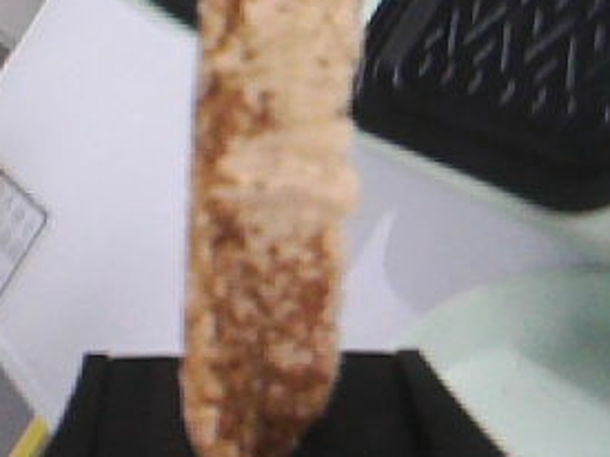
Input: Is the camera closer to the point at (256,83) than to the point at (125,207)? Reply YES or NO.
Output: YES
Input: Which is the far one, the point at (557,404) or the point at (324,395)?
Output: The point at (557,404)
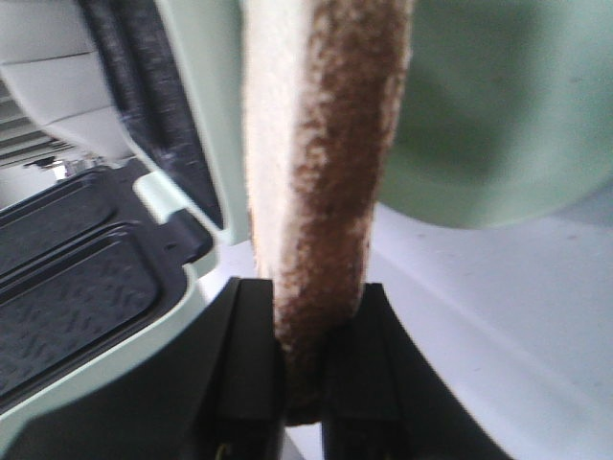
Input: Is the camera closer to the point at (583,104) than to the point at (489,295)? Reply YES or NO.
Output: YES
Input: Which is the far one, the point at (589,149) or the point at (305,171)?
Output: The point at (589,149)
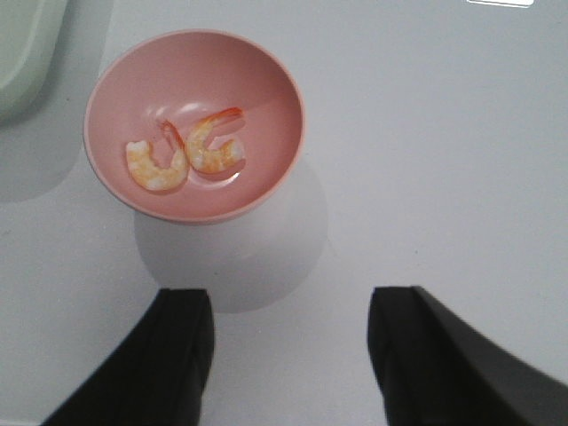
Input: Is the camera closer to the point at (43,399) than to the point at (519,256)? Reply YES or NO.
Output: YES
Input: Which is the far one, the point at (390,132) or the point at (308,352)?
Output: The point at (390,132)
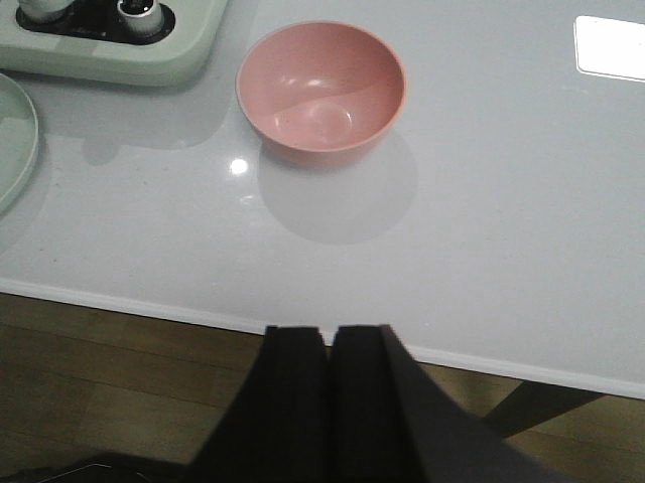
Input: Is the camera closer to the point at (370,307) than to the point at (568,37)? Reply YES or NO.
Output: YES
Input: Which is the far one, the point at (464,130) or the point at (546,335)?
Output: The point at (464,130)
